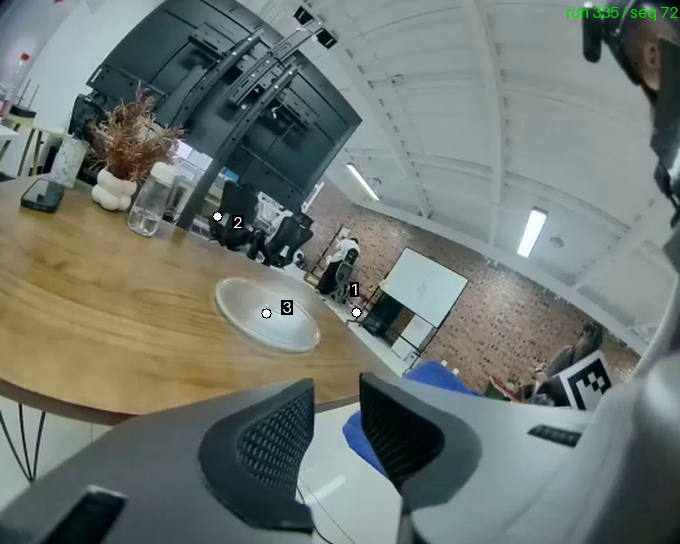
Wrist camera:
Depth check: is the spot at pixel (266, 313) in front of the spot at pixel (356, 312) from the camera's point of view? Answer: Yes.
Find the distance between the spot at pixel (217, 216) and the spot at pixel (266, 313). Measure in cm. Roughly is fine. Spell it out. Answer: Two hundred twenty-eight centimetres.
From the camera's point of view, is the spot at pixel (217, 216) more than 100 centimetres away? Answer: Yes.
